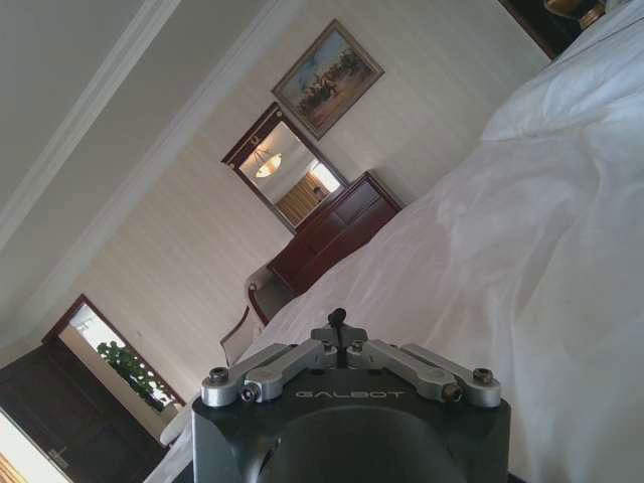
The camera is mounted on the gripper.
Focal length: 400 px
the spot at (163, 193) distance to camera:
3.95 m
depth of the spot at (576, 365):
0.22 m
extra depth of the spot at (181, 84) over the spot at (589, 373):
3.08 m
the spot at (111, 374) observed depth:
4.92 m
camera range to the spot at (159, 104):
3.27 m
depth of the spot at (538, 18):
2.86 m
